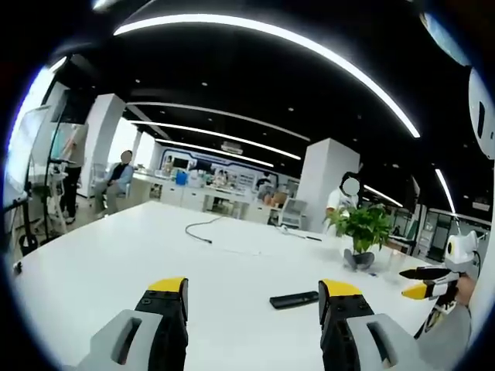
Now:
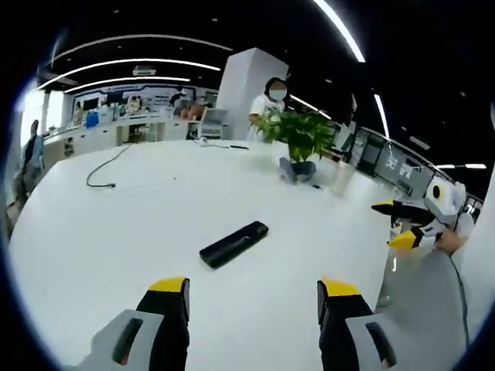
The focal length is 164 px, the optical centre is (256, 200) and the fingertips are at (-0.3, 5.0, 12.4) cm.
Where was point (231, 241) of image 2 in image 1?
[293, 298]
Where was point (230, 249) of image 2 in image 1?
[291, 302]
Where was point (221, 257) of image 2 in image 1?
[284, 305]
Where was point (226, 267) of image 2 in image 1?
[286, 311]
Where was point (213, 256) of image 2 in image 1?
[279, 303]
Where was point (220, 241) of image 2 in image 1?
[286, 296]
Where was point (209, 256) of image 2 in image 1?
[275, 302]
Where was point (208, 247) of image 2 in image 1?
[277, 297]
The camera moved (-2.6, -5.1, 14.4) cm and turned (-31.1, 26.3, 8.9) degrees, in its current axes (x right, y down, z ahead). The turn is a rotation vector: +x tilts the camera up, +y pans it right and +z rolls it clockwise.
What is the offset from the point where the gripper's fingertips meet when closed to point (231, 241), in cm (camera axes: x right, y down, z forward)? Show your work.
Match in image 1: (293, 298)
Lens distortion: too large to triangulate
Estimated depth ≈ 28.4 cm
Right of the camera ≈ -4.5 cm
Down from the camera ≈ 7.5 cm
From the fingertips = (right, down, depth) − fingertips = (-4.5, 7.5, 28.4) − (-0.3, 5.0, 12.4) = (-4.2, 2.5, 16.0) cm
Is that point where the fingertips would close? no
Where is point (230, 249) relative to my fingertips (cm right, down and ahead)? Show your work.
Match in image 1: (291, 302)
Lens distortion: too large to triangulate
Estimated depth ≈ 26.7 cm
Right of the camera ≈ -4.4 cm
Down from the camera ≈ 8.3 cm
From the fingertips = (right, down, depth) − fingertips = (-4.4, 8.3, 26.7) − (-0.3, 5.0, 12.4) = (-4.1, 3.3, 14.3) cm
Is that point where the fingertips would close? no
